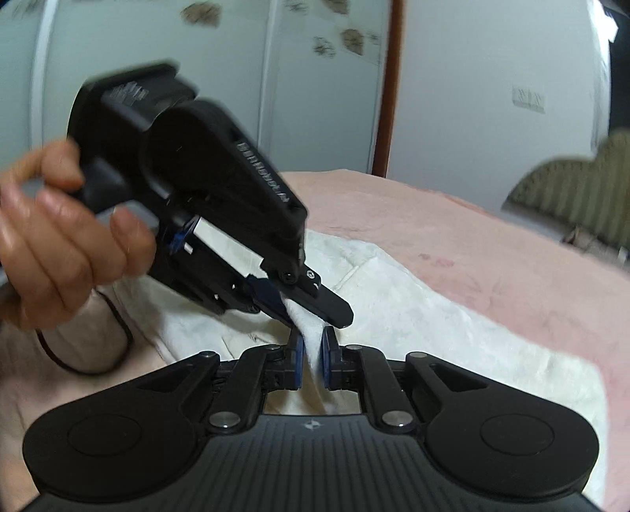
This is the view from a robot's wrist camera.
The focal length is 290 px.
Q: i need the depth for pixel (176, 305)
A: About 0.195m from the camera.
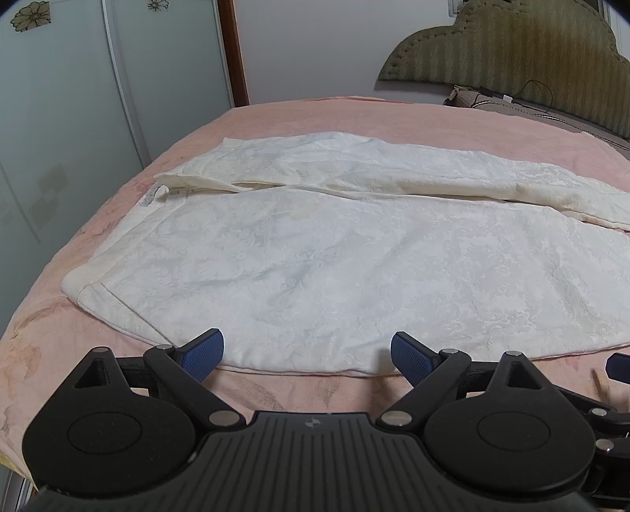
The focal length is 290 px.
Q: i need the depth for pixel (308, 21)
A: About 1.117m from the camera.
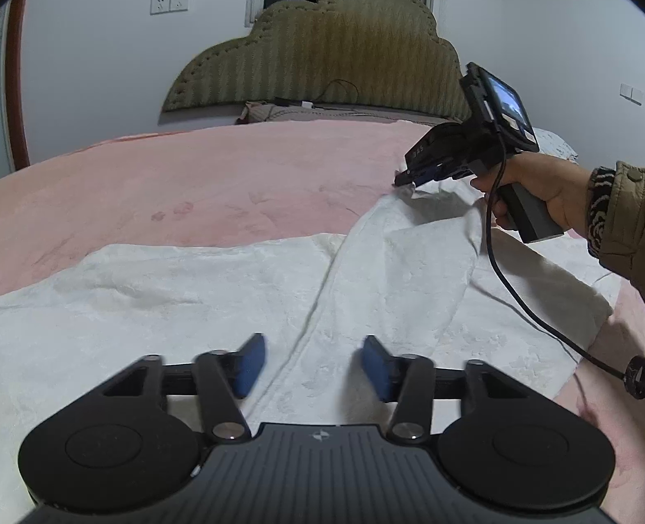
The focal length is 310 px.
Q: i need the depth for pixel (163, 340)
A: About 0.141m from the camera.
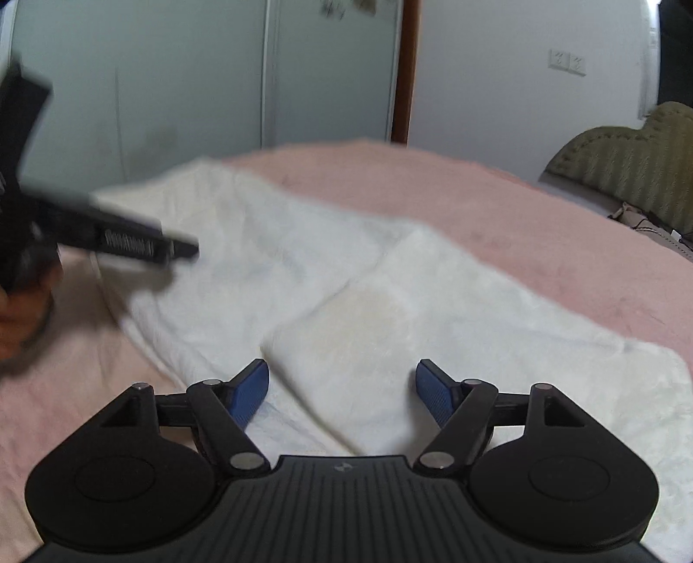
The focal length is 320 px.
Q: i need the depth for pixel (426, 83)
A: About 1.350m from the camera.
